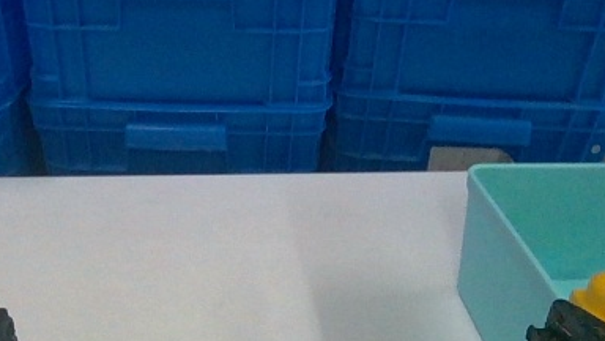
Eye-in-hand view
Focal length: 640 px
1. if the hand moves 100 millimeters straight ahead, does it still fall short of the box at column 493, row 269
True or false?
True
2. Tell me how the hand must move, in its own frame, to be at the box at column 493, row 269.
It's 166 millimeters to the right, 191 millimeters down and 245 millimeters forward.
